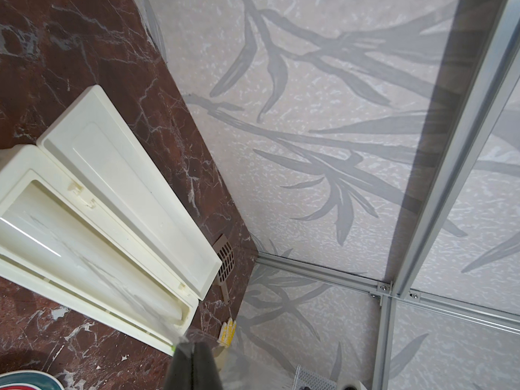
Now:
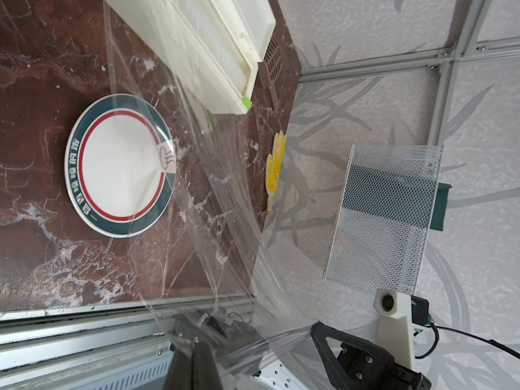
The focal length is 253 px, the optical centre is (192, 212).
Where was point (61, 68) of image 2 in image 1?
out of view
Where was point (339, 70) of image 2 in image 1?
[292, 264]
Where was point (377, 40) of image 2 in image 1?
[324, 256]
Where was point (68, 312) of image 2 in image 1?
out of view
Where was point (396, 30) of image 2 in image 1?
[340, 256]
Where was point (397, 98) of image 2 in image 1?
[344, 313]
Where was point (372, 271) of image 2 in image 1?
out of view
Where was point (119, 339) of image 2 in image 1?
out of view
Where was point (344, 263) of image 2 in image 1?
out of view
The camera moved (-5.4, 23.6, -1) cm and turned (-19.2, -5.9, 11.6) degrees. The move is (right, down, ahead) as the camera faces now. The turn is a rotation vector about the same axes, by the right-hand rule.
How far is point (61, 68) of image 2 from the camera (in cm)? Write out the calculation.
In image 1: out of view, so can't triangulate
Estimated depth: about 28.0 cm
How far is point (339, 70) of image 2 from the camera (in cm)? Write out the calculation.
In image 1: (292, 264)
Lens distortion: small, but non-square pixels can throw off triangulation
Estimated depth: about 80.5 cm
